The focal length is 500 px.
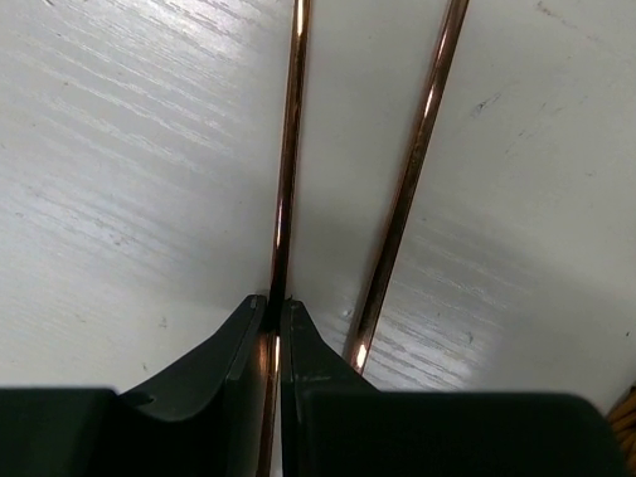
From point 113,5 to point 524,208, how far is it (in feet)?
0.40

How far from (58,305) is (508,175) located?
138 millimetres

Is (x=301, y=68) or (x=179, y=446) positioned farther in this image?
(x=301, y=68)

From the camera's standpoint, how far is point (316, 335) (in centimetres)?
10.8

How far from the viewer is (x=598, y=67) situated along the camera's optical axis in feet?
0.43

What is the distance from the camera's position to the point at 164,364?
156 millimetres

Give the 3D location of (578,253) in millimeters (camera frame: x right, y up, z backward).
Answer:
(76, -4, -147)

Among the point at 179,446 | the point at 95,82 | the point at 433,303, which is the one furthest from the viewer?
the point at 433,303

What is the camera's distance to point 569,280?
5.92 inches

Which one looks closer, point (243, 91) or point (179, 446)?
point (179, 446)

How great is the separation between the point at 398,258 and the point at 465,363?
43 millimetres

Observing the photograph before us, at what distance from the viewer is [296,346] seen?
0.10 metres

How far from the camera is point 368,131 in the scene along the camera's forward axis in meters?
0.13

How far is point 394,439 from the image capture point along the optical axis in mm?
31

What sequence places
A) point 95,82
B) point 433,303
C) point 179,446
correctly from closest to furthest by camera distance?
1. point 179,446
2. point 95,82
3. point 433,303

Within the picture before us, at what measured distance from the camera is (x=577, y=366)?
0.16m

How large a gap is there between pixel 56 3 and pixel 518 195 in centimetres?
13.1

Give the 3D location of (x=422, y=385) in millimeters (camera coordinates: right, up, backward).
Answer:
(34, -48, -162)

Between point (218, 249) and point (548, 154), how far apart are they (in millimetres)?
95

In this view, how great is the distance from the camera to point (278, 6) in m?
0.12

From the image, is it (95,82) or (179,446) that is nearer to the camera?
(179,446)

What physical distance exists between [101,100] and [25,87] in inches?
0.79

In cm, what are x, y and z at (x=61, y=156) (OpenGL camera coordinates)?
(-7.1, 2.2, -13.2)
